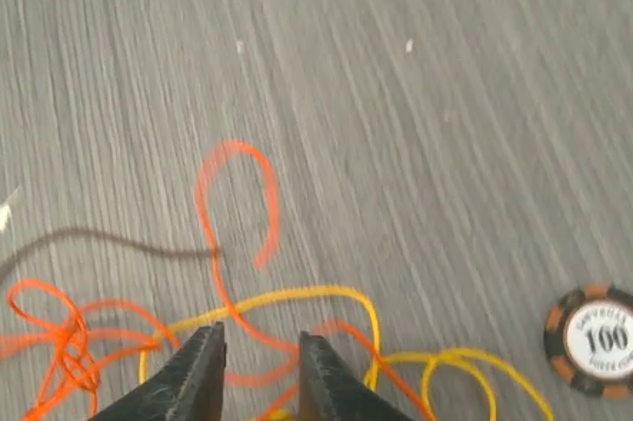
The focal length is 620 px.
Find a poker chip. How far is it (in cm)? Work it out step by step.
Position in the image: (606, 338)
Edge pixels: (605, 284), (605, 397)
Size in the image = 397 - 284 = 113 px
Real size ≈ 4.0 cm
Distance = focal length · real size / size in the image = 620 · 4.0 / 113 = 21.9 cm
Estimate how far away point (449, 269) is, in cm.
23.2
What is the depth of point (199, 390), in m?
0.109
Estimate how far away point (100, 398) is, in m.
0.237
